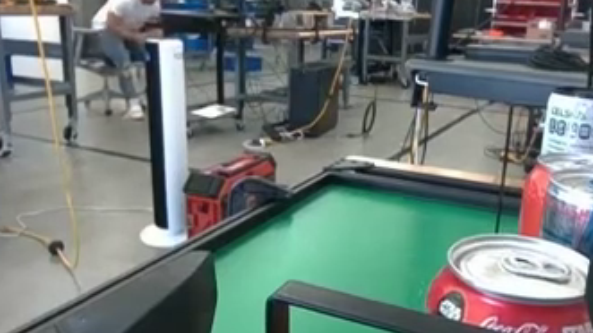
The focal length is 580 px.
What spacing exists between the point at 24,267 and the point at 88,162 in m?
1.381

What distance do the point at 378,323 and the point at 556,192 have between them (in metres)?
0.148

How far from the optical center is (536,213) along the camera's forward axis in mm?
272

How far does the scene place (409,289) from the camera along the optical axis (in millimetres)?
547

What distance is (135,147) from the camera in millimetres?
3804

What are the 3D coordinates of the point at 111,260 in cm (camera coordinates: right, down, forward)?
(-69.4, 35.8, 226.7)

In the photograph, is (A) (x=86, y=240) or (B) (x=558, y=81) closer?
(B) (x=558, y=81)

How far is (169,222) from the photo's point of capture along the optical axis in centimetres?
246.7

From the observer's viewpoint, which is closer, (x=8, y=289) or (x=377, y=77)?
(x=8, y=289)

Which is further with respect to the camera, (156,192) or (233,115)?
(233,115)

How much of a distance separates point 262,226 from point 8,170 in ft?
9.960

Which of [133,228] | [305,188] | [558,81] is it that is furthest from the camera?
[133,228]

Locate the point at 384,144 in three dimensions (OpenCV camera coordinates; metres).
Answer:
(0.587, -0.148, 3.813)

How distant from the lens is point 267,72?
5003mm

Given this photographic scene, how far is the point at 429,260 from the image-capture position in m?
0.608

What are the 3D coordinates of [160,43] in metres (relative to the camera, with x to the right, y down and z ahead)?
(-0.507, -0.462, 2.250)

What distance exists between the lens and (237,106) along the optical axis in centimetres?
434.2

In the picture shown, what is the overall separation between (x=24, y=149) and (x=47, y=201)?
1049 mm

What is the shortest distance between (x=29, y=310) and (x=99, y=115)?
112.85 inches

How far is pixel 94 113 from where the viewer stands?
15.231 feet

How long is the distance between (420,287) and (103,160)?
10.754 feet

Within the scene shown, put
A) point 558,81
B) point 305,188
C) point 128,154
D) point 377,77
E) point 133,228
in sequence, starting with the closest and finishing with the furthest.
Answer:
point 305,188
point 558,81
point 133,228
point 128,154
point 377,77

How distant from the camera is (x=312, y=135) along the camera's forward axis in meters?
4.080
